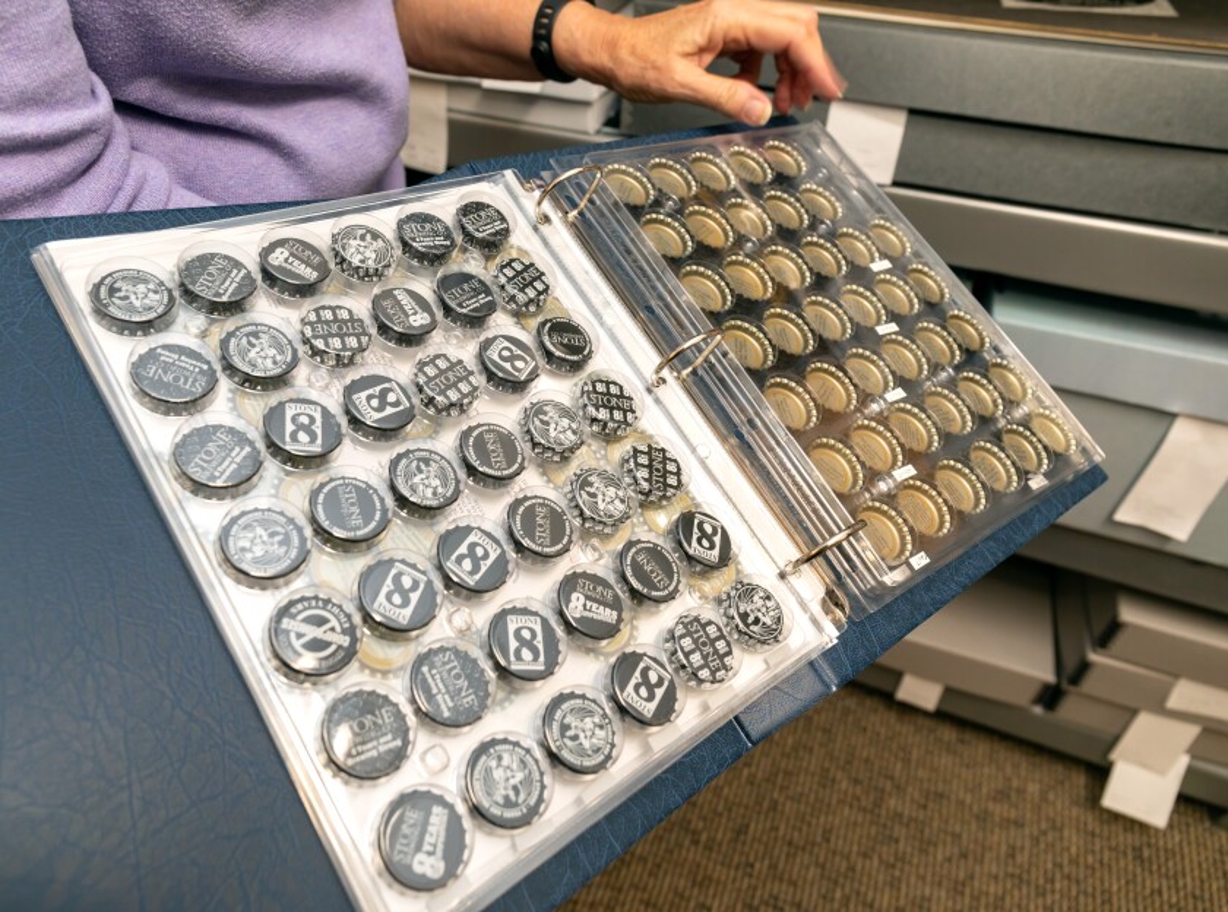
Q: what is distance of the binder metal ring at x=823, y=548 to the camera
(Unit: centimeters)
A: 42.0 centimeters, roughly.
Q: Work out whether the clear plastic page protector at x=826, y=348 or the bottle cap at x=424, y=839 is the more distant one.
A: The clear plastic page protector is the more distant one.
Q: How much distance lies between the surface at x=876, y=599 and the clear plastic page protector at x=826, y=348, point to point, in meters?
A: About 0.122 meters apart.
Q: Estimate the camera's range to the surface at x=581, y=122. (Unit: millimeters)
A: Around 735 millimeters.
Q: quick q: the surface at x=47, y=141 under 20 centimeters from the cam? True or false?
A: False.
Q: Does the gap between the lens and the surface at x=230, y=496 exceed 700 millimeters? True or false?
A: False.
